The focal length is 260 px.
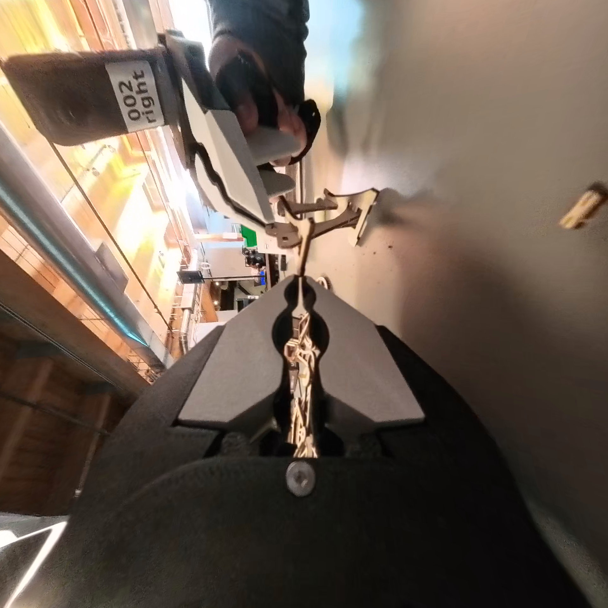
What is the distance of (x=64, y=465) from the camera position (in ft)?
10.51

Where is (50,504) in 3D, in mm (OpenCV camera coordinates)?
(-2933, 2325, 2951)

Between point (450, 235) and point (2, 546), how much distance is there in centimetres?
71.0

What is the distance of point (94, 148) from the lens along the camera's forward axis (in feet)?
13.09

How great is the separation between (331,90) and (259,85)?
7.9 cm

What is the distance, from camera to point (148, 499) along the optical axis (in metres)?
0.05

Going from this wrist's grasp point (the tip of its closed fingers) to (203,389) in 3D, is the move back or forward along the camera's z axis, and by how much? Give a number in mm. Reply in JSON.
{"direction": "back", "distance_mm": 81}

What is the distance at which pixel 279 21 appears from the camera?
0.17 meters

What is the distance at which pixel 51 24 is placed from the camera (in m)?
3.48

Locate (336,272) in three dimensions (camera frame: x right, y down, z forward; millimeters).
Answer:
(27, -26, 212)

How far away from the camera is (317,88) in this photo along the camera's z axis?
0.24 m

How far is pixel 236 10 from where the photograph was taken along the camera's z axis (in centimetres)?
16.7

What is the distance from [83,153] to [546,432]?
539.7 centimetres

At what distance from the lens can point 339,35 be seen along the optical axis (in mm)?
173

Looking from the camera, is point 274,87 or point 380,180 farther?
point 274,87

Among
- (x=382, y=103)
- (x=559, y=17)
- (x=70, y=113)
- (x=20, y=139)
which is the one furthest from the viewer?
(x=20, y=139)

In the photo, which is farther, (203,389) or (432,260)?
(432,260)

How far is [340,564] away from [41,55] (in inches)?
10.26

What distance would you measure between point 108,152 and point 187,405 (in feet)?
20.40

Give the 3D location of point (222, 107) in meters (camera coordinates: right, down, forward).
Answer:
(-0.043, -0.103, 0.134)

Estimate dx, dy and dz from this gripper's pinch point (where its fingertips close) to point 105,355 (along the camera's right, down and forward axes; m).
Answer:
(-2.643, 0.701, 3.246)

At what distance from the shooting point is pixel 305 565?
4.0 centimetres

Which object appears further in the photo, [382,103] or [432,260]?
[382,103]

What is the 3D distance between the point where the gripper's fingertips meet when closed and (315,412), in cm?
9.3

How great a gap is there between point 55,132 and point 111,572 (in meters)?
0.23

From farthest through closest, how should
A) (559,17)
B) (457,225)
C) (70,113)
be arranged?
(70,113), (457,225), (559,17)

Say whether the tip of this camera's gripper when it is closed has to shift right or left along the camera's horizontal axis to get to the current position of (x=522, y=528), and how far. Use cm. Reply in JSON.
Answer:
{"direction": "right", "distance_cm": 4.0}
